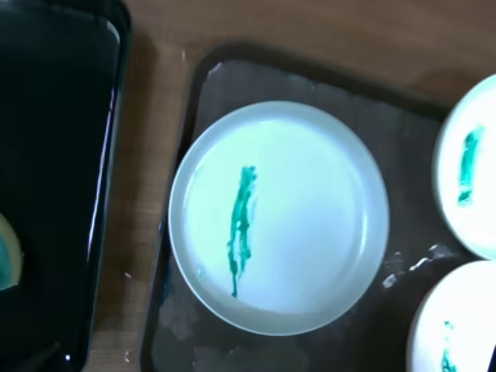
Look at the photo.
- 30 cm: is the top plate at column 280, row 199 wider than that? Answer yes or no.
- No.
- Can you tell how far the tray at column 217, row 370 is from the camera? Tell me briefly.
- Approximately 33.6 cm.
